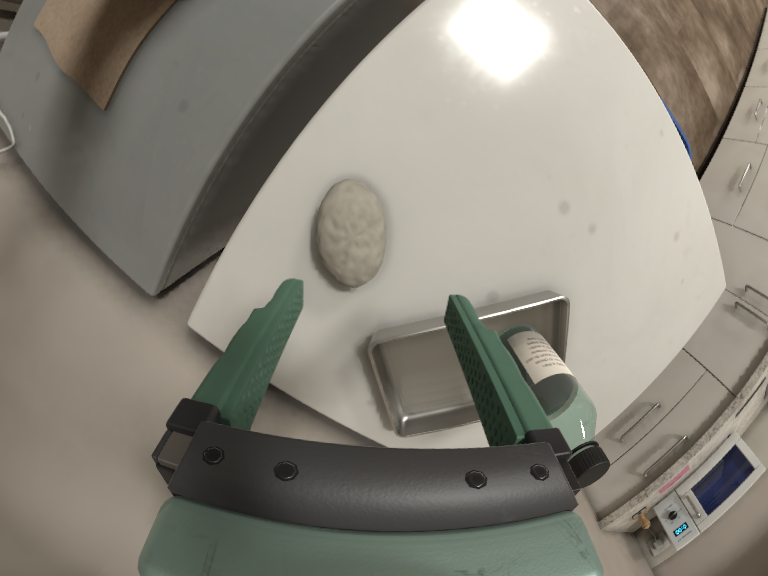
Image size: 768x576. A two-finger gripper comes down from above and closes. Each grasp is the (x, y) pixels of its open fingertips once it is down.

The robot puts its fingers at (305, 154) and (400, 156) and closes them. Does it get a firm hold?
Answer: No

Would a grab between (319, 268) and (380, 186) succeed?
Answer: Yes

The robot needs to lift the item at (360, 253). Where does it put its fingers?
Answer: [[305, 230], [397, 232]]

